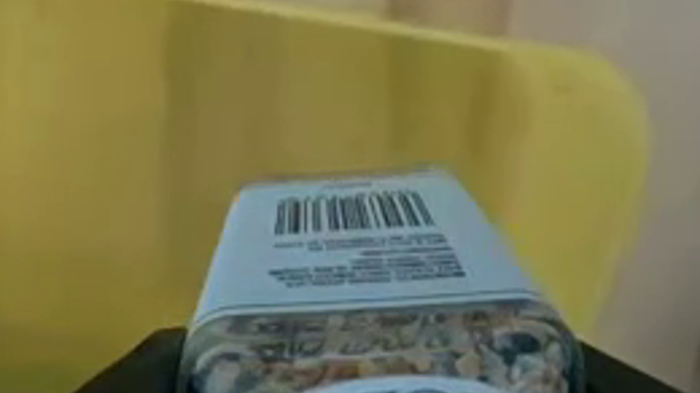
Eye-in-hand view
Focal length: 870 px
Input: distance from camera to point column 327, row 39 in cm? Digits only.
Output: 24.0
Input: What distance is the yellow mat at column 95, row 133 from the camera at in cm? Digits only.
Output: 24.7
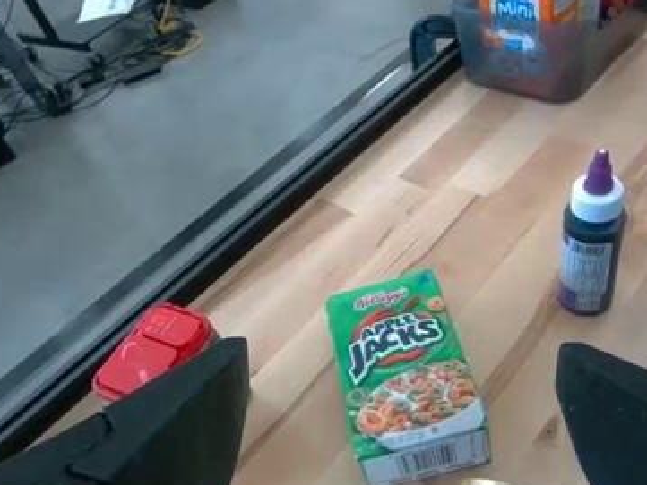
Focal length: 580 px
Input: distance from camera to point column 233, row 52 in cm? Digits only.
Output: 306.7
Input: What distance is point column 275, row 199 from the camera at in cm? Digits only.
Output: 52.4
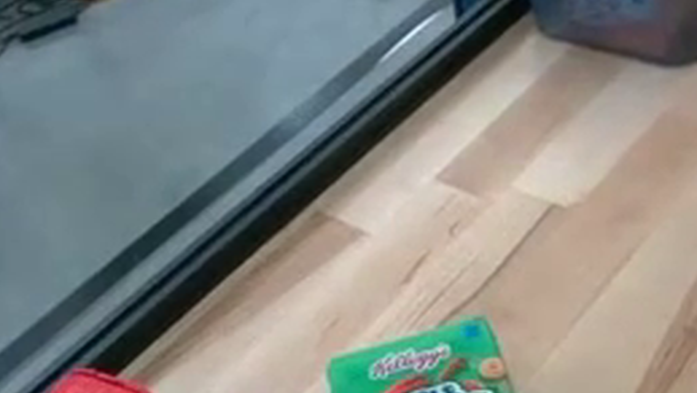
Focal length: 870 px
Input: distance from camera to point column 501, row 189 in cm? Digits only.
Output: 51.0
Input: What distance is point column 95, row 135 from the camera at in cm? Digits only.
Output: 256.7
